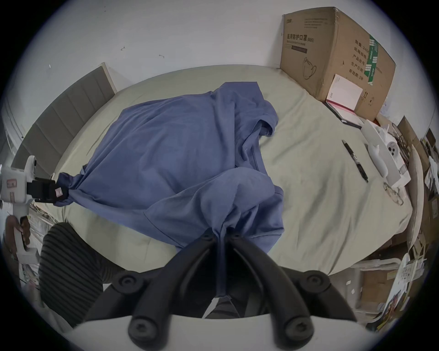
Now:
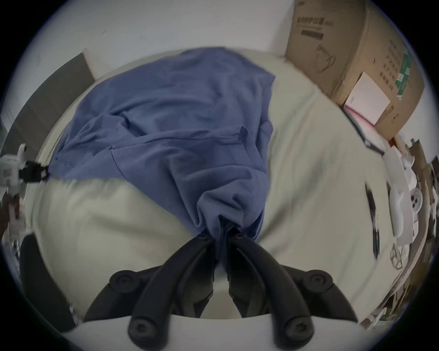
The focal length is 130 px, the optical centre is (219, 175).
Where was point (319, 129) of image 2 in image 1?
[307, 116]
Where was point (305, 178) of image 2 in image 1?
[303, 135]
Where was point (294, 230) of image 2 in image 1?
[305, 152]
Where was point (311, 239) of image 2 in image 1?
[314, 156]
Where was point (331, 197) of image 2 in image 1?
[319, 142]
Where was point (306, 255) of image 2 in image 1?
[315, 162]
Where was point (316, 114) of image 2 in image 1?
[305, 108]
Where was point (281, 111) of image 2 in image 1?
[285, 109]
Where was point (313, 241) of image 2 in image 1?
[315, 157]
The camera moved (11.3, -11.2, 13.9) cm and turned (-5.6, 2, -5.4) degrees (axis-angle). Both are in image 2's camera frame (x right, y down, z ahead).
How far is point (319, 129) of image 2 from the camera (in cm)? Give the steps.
Match in image 1: (307, 116)
Lens distortion: too large to triangulate
Depth ≈ 17.3 cm
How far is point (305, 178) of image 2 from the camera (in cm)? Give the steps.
Match in image 1: (303, 135)
Lens distortion: too large to triangulate
Depth ≈ 13.2 cm
